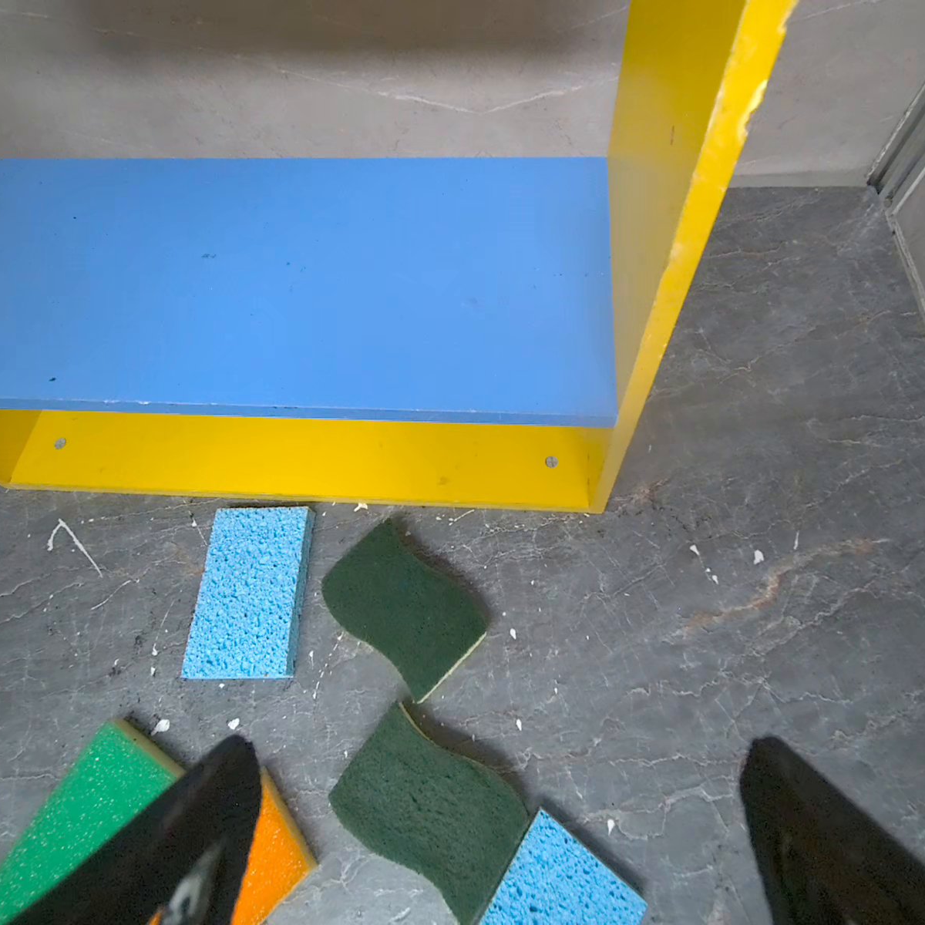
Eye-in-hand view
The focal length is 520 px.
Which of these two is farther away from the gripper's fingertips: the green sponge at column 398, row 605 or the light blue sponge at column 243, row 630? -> the light blue sponge
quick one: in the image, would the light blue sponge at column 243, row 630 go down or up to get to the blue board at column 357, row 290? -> up
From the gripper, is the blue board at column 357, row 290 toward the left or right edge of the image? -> left
